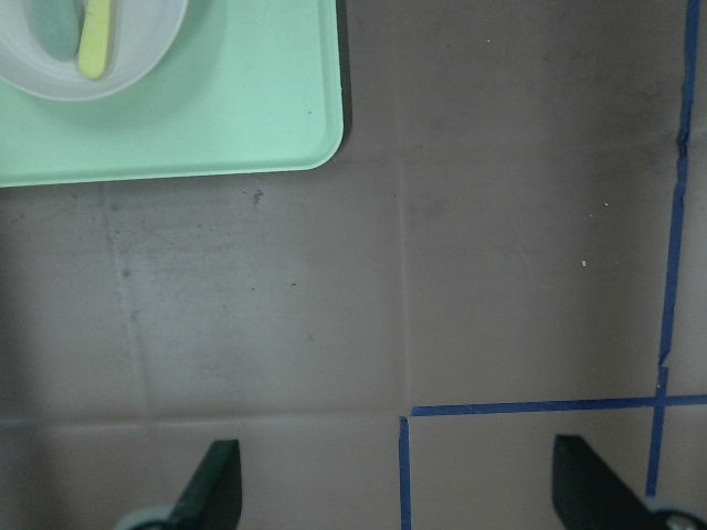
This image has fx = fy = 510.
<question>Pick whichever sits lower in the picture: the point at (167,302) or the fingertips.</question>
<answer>the fingertips</answer>
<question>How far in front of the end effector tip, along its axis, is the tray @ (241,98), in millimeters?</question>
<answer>266 mm</answer>
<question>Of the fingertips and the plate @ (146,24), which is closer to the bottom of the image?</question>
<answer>the fingertips</answer>
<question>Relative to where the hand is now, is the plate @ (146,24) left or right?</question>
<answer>left</answer>
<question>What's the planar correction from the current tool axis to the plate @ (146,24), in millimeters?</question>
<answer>176 mm left and 219 mm up</answer>
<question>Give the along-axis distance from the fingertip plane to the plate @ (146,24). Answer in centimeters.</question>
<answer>25.8 cm</answer>
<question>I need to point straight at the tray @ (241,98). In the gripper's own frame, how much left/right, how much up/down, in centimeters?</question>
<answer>10.6 cm left and 16.5 cm up</answer>
